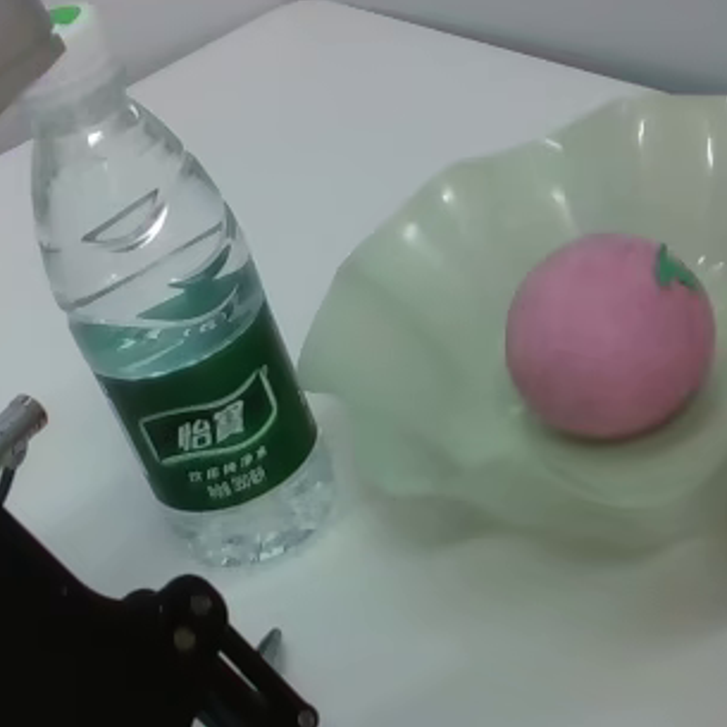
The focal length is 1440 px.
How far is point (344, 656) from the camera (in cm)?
42.7
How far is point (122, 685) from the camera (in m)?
0.288
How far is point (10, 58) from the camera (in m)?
0.246
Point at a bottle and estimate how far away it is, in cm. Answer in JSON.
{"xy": [144, 253], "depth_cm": 40.7}
